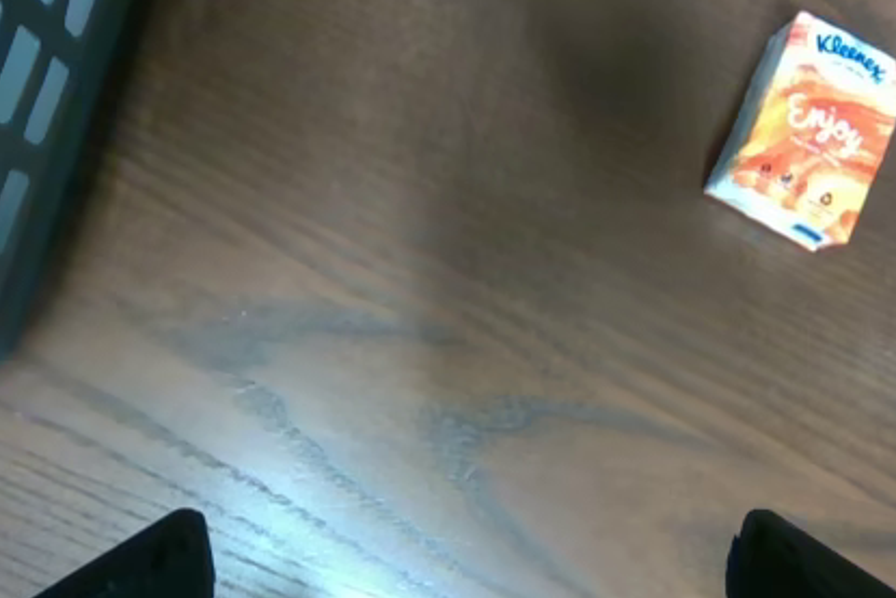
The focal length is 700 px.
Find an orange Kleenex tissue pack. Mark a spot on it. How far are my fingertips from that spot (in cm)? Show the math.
Where the fingertips would meet: pixel (460, 550), depth ≈ 9.5 cm
Orange Kleenex tissue pack: pixel (799, 160), depth ≈ 24.9 cm
Forward = object depth - fingertip depth = 24.9 - 9.5 = 15.4 cm
Right of the fingertips ≈ 12.0 cm
Down from the fingertips ≈ -8.4 cm
Distance = √(forward² + right² + down²) = √(15.4² + 12.0² + (-8.4)²) = 21.3 cm
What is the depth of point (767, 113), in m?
0.249
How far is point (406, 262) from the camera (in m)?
0.267
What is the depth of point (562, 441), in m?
0.266
